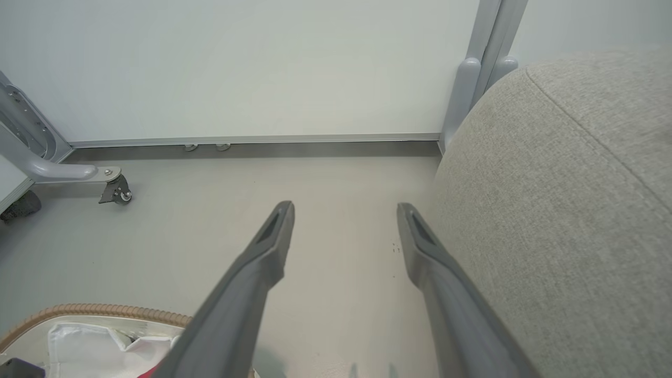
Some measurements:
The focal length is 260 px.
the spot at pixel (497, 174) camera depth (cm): 19.6
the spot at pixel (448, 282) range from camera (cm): 7.1
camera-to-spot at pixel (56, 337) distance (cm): 26.6
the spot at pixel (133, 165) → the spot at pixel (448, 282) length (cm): 83.0
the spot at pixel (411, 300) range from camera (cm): 39.8
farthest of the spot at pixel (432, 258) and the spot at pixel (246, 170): spot at pixel (246, 170)
